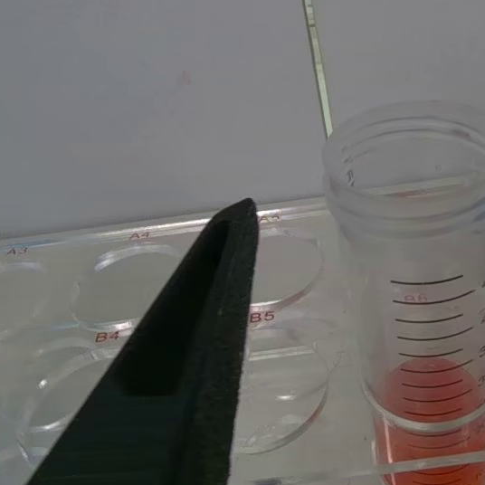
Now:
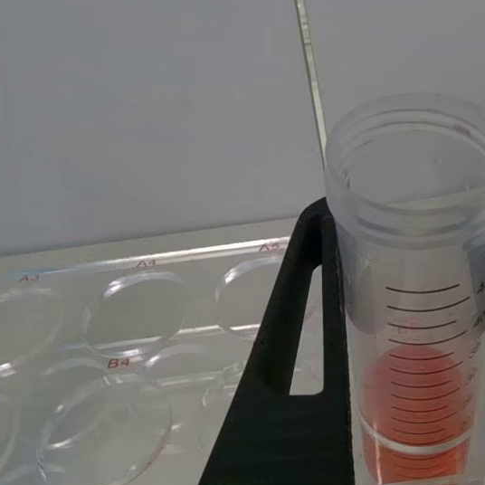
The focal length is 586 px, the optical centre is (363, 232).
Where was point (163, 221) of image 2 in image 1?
[157, 197]
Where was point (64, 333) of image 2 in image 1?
[52, 309]
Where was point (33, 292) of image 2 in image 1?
[21, 268]
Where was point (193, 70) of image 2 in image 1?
[191, 36]
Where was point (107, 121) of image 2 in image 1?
[100, 90]
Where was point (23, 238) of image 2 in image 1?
[11, 213]
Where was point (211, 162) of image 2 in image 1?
[208, 136]
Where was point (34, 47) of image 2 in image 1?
[25, 8]
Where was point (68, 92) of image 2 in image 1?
[60, 58]
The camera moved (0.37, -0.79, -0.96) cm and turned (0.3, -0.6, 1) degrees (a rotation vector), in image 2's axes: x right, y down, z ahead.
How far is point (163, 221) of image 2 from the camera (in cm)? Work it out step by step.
Match in image 1: (157, 197)
Lens distortion: small
Without the rotation = (157, 197) rotated by (-0.3, 0.6, -1) degrees = (163, 204)
Shift in y = 204 - 221 = -17 px
Pixels from centre = 204 - 232 = -28 px
Depth = (focal length * move down - pixels from centre * move ahead) / shift = (586 * (-0.79) - (-28) * (-0.96)) / (-17) = (-462.94 - 26.88) / (-17) = -489.82 / (-17) = 28.8 cm
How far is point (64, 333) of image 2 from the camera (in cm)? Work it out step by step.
Match in image 1: (52, 309)
Lens distortion: small
Without the rotation = (52, 309) rotated by (-0.3, 0.6, -1) degrees = (61, 317)
Shift in y = 317 - 333 = -16 px
Pixels from centre = 317 - 232 = 85 px
Depth = (focal length * move down - pixels from centre * move ahead) / shift = (586 * (-0.79) - 85 * (-0.96)) / (-16) = (-462.94 - (-81.6)) / (-16) = -381.34 / (-16) = 23.8 cm
